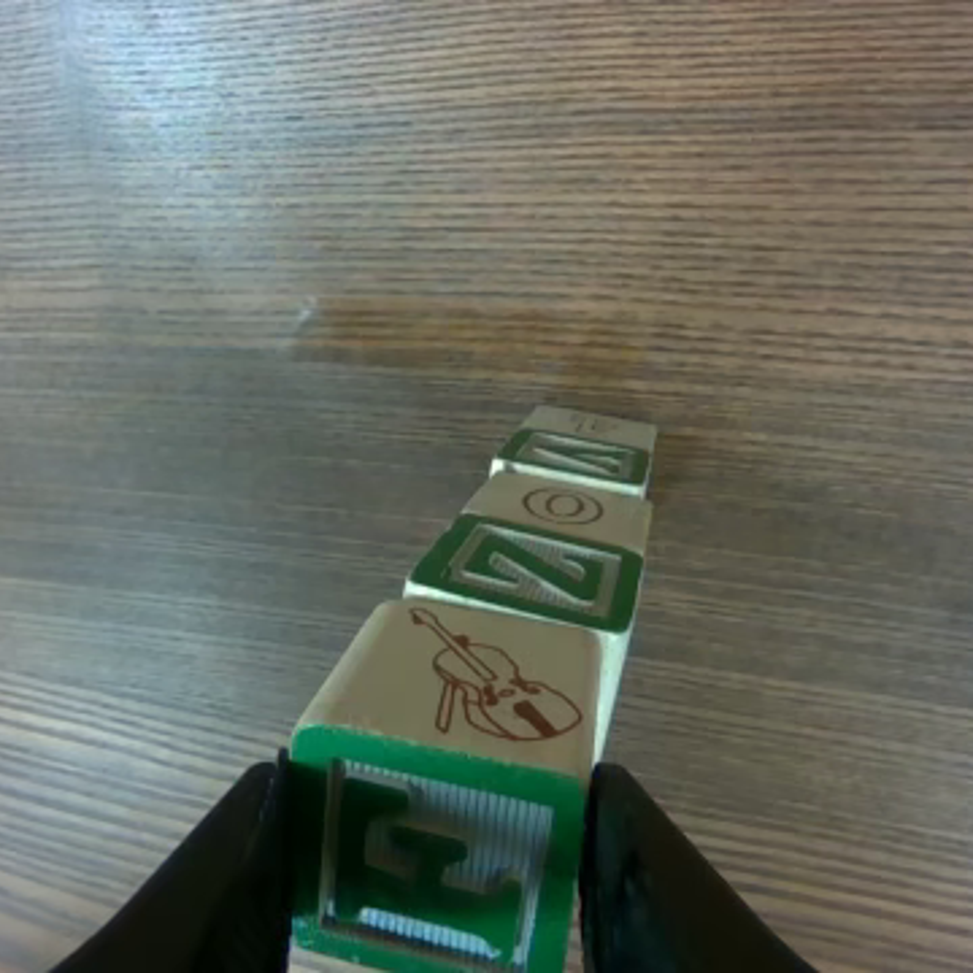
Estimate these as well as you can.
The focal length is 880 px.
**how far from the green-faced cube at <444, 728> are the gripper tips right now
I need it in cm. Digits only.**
1.2

